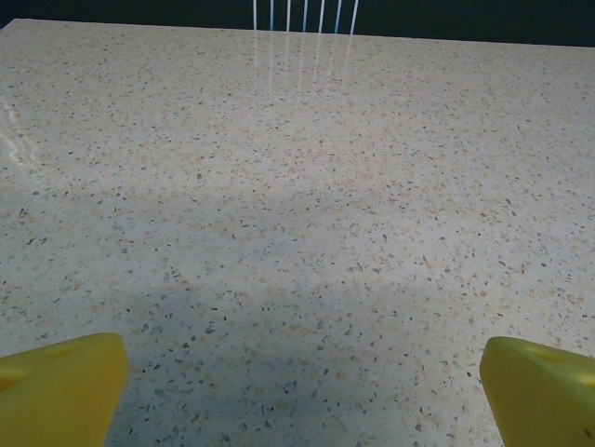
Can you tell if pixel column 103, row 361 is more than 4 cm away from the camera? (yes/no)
yes
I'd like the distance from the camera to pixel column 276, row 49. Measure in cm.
roughly 37.4 cm
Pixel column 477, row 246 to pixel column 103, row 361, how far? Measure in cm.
roughly 20.6 cm
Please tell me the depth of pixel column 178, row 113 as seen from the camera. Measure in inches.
roughly 11.3 in
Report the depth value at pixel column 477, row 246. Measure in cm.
roughly 21.9 cm
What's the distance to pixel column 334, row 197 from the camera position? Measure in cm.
roughly 23.7 cm
